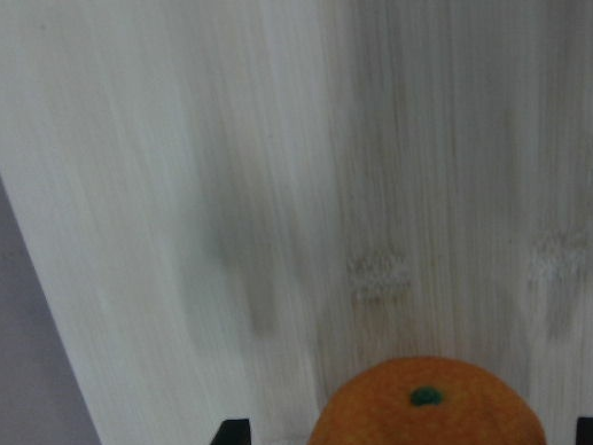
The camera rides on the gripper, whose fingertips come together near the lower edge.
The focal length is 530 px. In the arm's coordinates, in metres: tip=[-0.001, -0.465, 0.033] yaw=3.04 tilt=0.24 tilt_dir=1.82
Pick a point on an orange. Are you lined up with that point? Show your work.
Orange: at (422, 434)
Where the gripper would land: (398, 383)
Gap right in the picture ≈ 0.000 m
Gap up in the picture ≈ 0.016 m, after correcting for the viewing angle (in raw pixels, the point is below the landing spot)
Picture right, in the arm's axes = (cos(yaw), sin(yaw)) = (cos(3.04), sin(3.04)) = (-0.995, 0.101)
Picture up, in the arm's axes = (-sin(yaw), cos(yaw)) = (-0.101, -0.995)
Move = gap right × picture right + gap up × picture up = 0.000 × (-0.995, 0.101) + 0.016 × (-0.101, -0.995) = (-0.002, -0.016) m
Goal = tip + move = (-0.001, -0.465) + (-0.002, -0.016) = (-0.003, -0.481) m
Distance to move = √((-0.002)² + (-0.016)²) = 0.016 m
Lined up (within 0.02 m)? 0.016 < 0.02, so yes
